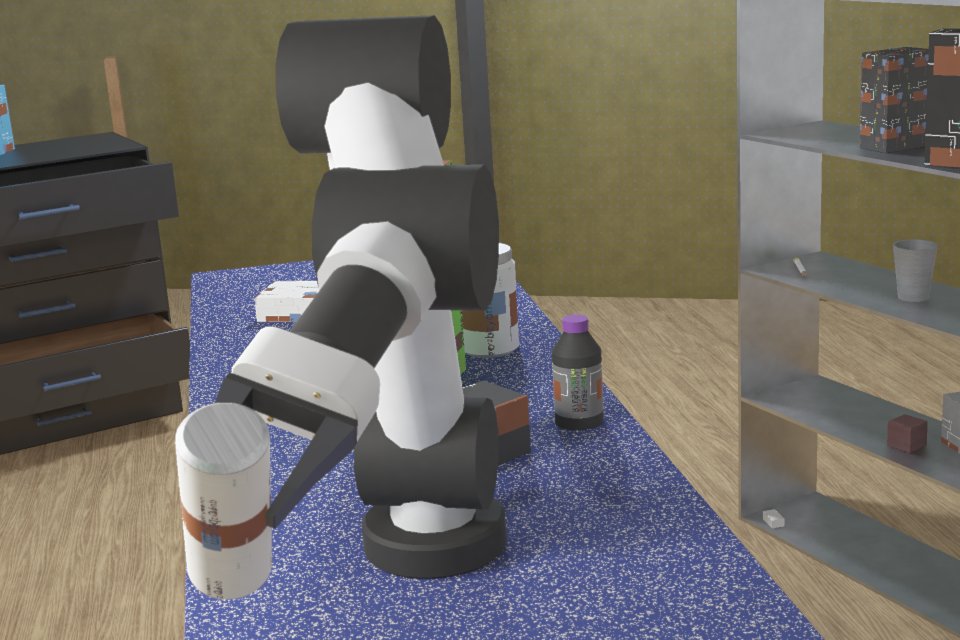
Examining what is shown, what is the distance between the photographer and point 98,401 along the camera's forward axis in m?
3.372

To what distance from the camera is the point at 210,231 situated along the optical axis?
178.97 inches

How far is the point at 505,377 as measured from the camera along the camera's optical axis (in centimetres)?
177.7

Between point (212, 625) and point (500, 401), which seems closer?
point (212, 625)

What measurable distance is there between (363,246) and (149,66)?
12.141ft

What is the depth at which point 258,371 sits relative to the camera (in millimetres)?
873

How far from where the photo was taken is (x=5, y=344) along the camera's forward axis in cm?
338.4

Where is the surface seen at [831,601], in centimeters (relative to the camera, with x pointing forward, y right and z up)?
(239.7, 62.0, -49.6)

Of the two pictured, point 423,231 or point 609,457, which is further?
point 609,457

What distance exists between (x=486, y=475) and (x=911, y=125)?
50.82 inches

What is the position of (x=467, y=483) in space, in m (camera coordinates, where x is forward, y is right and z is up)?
(1.241, -0.011, -0.149)

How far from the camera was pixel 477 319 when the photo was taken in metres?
1.835

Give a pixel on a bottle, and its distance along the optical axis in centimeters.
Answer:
[577, 377], 156.9 centimeters

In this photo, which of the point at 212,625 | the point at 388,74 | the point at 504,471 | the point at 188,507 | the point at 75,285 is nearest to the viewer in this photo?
the point at 188,507

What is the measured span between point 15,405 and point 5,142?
2.220 feet

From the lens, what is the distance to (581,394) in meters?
1.575

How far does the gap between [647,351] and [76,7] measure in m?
2.200

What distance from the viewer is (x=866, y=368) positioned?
11.497 feet
